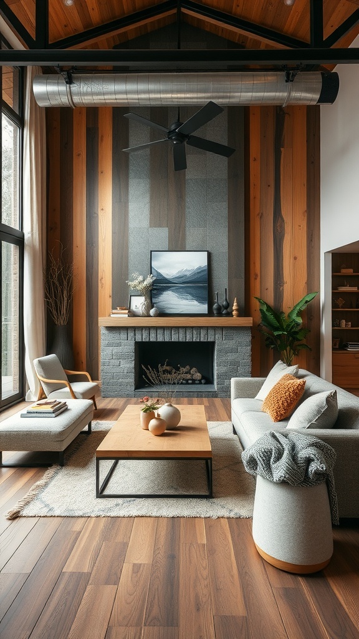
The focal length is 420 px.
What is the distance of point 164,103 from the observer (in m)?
5.19

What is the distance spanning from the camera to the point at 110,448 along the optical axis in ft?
9.16

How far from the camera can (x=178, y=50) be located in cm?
252

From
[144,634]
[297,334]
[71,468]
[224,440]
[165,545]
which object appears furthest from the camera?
[297,334]

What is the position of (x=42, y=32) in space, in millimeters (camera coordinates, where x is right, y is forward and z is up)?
(-834, 2576, 1746)

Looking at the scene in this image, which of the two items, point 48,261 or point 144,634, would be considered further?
point 48,261

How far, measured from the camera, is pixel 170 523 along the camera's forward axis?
2514mm

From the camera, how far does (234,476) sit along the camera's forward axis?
3.16 meters

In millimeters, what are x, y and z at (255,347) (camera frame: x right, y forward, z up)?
(1209, 6688, -449)

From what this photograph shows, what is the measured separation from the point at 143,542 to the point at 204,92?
15.8 ft

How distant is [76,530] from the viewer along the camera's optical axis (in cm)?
243

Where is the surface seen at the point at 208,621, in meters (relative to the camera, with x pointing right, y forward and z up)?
(0.12, 1.72, -1.23)

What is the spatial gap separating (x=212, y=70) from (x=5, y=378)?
4901mm

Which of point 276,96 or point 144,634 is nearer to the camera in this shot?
point 144,634

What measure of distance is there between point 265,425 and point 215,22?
5686mm

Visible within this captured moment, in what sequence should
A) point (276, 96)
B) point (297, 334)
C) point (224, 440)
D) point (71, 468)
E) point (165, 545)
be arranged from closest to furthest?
point (165, 545)
point (71, 468)
point (224, 440)
point (276, 96)
point (297, 334)

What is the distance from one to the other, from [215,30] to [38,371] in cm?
569

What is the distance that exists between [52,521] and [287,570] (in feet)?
4.52

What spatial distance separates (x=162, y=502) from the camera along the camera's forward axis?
9.05 feet

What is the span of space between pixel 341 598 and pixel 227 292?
4872mm

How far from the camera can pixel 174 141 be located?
13.6 feet

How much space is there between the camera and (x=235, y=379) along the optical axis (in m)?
4.30

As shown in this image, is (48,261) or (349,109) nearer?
(349,109)
